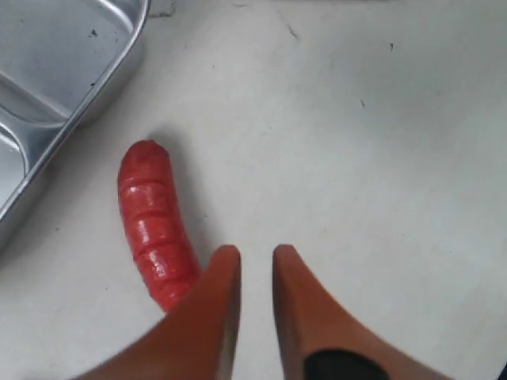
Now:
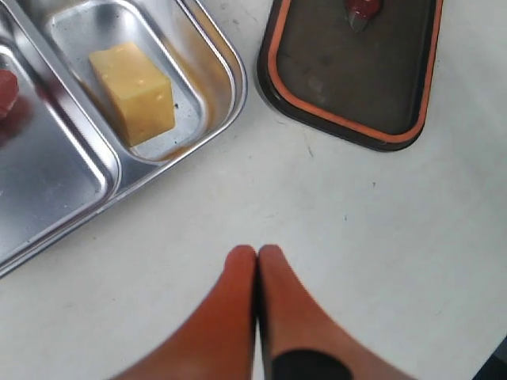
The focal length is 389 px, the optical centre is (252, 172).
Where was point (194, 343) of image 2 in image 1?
on the gripper
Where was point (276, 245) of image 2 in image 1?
[281, 167]
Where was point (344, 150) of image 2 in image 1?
[338, 13]
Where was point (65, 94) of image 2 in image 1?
out of view
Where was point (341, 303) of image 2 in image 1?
[382, 210]
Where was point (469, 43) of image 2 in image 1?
out of view
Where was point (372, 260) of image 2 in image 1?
[411, 144]
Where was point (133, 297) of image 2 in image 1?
[127, 279]
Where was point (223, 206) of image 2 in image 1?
[198, 141]
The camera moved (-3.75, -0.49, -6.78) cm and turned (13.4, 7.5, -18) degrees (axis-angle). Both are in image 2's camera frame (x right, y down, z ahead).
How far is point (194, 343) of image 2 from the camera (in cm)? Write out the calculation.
Same point in image 1: it moves with the camera, so can't triangulate
Estimated depth ≈ 6.8 cm
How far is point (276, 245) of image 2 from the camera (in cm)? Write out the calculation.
Same point in image 1: (281, 167)
Lens distortion: small
Corrected for the turn = (281, 167) rotated by (-13.4, -7.5, 18) degrees = (216, 259)
Shift in x = 216 - 276 = -60 px
Pixels from centre = 216 - 252 = -36 px
Depth = (focal length × move right - pixels from centre × move ahead) / shift = (389 × (-3.75) - (-36) × (-6.78)) / (-60) = (-1458.75 - 244.08) / (-60) = -1702.83 / (-60) = 28.4 cm
